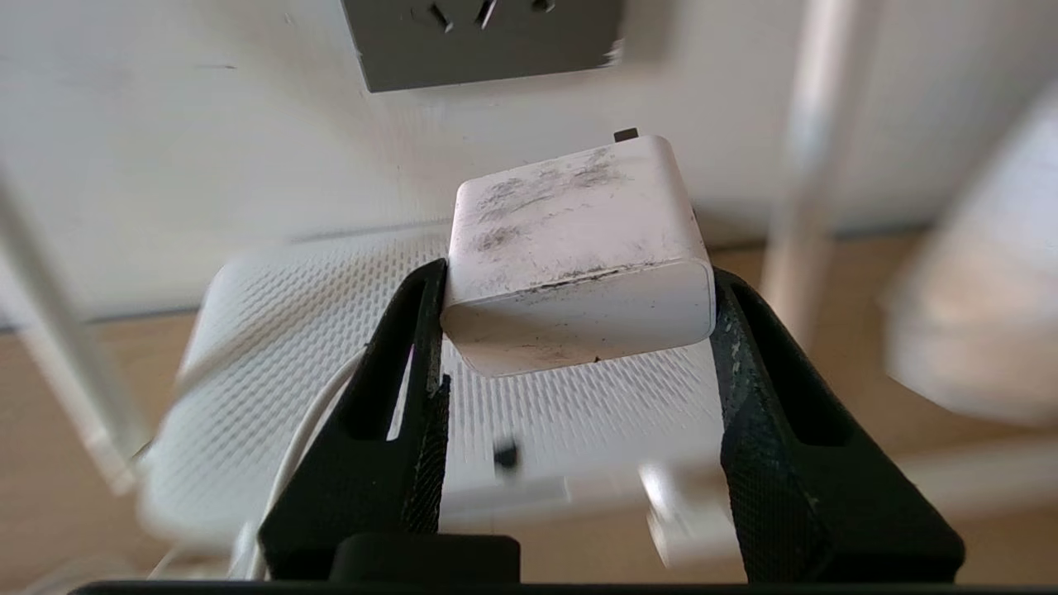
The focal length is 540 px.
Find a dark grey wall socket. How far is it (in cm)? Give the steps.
Location: (442, 42)
Opposite edges: (355, 45), (618, 45)
Span in pixels = 618 − 355 = 263 px
Real span ≈ 9.0 cm
Distance from the camera = focal length × real span ÷ span in pixels = 540 × 9.0 ÷ 263 = 18.5 cm
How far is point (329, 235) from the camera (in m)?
0.24
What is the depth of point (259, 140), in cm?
20.4
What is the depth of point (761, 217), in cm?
26.4
